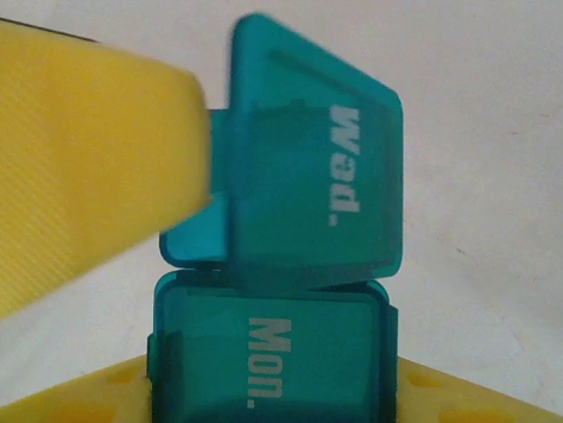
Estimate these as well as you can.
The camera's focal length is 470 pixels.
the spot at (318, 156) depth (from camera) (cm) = 7.3
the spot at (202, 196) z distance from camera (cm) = 5.7
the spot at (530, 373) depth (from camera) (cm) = 16.7
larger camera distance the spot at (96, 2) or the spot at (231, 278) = spot at (96, 2)
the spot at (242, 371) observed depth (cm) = 7.5
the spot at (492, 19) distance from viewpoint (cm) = 20.3
